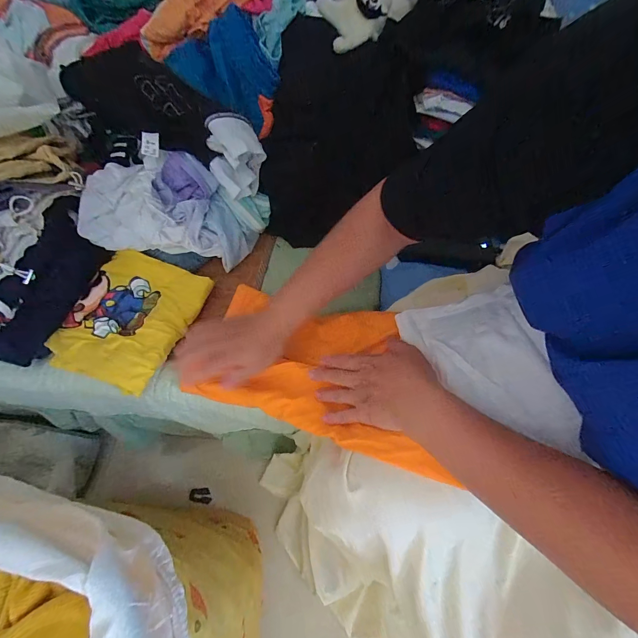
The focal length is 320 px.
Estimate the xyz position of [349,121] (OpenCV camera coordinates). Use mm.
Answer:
(52, -336, 542)

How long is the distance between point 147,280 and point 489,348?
521mm

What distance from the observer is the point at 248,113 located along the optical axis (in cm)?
58.2

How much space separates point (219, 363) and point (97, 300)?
0.855 feet

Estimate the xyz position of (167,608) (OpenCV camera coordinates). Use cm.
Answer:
(-14.3, 27.2, 29.9)

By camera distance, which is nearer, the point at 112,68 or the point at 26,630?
the point at 26,630

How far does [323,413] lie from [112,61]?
2.200 feet

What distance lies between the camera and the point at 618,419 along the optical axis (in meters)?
0.22

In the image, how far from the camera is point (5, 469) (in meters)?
0.71

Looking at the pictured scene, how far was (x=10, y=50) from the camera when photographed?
408 mm

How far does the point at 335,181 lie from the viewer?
57.9cm

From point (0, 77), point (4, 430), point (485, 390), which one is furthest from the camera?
point (4, 430)

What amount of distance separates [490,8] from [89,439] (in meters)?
1.23

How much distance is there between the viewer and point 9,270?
389 mm

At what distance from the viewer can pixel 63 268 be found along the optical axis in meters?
0.48

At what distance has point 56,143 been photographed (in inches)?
19.05

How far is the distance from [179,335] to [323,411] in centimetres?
26.6

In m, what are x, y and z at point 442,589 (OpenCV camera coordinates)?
(0.134, 0.293, 0.345)

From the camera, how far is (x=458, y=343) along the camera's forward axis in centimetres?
35.7

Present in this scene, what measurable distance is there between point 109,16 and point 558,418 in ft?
3.90

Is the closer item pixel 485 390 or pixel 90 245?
pixel 485 390

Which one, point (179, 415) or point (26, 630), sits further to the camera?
point (179, 415)

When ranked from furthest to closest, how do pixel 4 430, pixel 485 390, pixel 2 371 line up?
pixel 4 430 > pixel 2 371 > pixel 485 390
